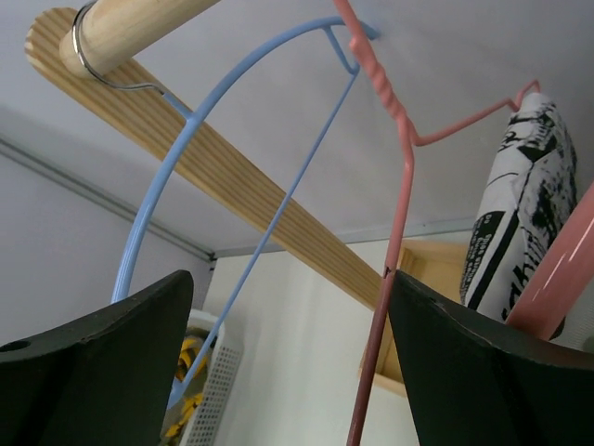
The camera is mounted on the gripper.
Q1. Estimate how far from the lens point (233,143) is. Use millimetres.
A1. Roughly 578 millimetres

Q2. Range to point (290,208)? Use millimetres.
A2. Roughly 378 millimetres

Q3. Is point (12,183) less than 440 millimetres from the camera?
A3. Nope

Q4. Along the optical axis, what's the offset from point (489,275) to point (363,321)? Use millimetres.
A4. Roughly 430 millimetres

